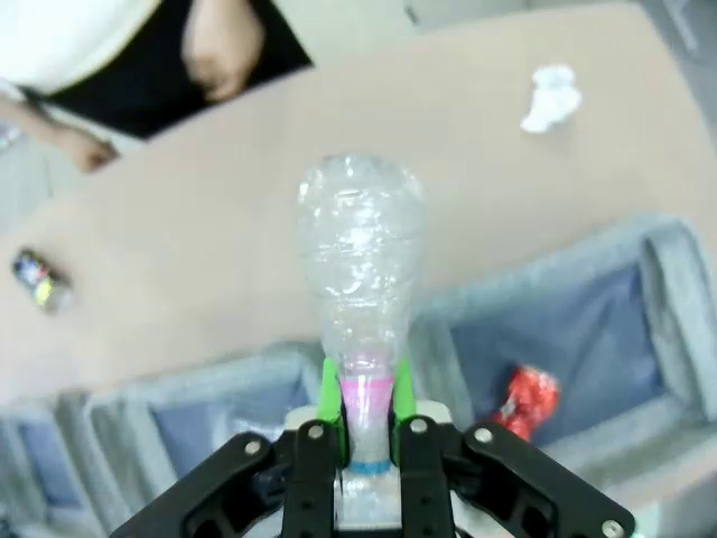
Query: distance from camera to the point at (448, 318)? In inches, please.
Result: ~14.8 in
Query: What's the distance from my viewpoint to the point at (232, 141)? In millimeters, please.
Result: ~428 mm
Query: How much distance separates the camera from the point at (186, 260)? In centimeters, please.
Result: ~43.8 cm
